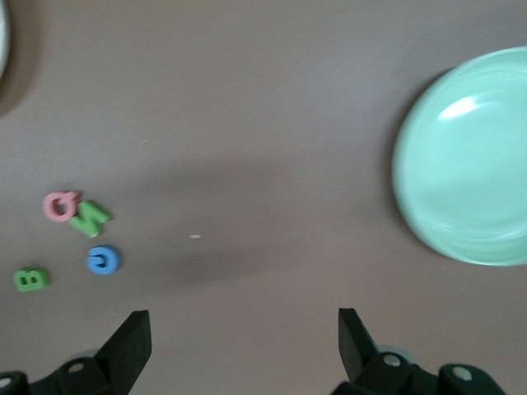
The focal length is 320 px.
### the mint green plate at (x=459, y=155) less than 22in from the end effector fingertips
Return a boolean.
true

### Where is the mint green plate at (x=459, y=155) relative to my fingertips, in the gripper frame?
right 8.0in / up 3.3in / forward 6.1in

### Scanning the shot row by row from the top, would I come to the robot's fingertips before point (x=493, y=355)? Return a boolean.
true

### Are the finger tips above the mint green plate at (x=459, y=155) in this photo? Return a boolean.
false

